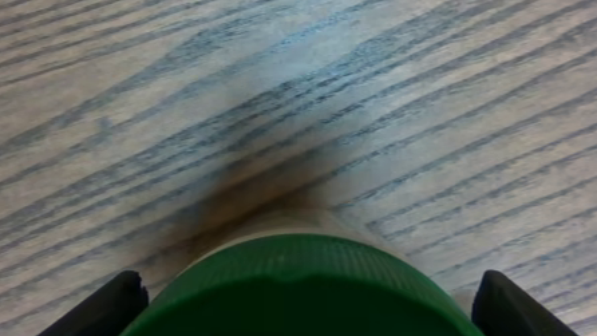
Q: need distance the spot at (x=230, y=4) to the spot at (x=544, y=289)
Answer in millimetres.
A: 133
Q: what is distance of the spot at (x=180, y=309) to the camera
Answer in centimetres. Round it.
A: 6
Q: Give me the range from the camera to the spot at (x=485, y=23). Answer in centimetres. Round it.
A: 14
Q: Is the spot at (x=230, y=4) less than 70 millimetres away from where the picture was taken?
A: No.
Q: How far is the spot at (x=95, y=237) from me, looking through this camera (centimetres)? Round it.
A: 13
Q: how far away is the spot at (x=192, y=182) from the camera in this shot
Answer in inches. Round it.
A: 5
